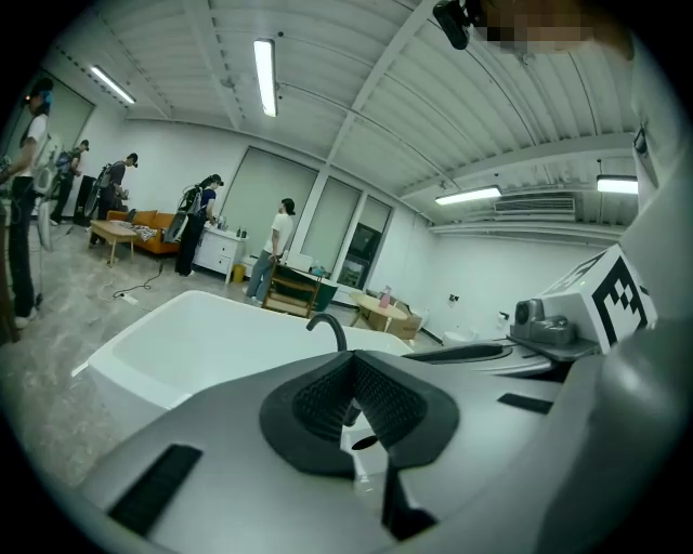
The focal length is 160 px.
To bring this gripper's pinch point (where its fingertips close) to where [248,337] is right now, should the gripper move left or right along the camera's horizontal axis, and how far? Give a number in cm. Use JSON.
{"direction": "left", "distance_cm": 58.2}

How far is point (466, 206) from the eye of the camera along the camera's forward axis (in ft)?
8.30

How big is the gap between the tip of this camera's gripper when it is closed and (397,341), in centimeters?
115.6

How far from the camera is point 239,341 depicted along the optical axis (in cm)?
80.6

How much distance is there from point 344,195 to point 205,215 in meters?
2.47

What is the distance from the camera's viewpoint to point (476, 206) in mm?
2354

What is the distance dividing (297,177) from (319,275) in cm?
206.1

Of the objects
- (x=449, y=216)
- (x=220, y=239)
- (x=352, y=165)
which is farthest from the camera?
(x=449, y=216)

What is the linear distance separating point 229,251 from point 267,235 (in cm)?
83.2

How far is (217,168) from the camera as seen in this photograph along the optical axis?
2.18m

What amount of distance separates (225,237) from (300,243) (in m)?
1.27

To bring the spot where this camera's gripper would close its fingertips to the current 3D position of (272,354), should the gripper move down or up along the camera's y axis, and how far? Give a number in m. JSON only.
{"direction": "down", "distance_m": 0.418}

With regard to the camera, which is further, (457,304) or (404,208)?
(404,208)

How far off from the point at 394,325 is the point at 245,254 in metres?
2.88

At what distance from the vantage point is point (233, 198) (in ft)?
8.10

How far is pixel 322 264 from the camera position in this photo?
3.21 meters

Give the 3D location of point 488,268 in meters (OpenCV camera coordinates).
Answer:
(2.587, -0.129, 2.464)

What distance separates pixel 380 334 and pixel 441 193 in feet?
9.10

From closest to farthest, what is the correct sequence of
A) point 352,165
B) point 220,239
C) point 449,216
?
1. point 220,239
2. point 352,165
3. point 449,216

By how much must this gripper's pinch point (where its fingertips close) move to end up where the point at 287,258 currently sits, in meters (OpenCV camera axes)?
(-0.793, -0.285, 1.927)

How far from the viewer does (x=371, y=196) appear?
3.21 metres

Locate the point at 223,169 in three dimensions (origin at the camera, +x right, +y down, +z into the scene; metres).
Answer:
(-2.271, -1.950, 2.239)

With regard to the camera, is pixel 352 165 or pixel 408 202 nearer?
pixel 352 165

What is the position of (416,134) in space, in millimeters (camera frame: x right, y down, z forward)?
(844, -1754, 1563)

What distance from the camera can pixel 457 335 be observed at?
2253mm

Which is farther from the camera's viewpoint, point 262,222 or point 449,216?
point 449,216

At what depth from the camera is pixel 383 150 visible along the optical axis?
2.10 meters
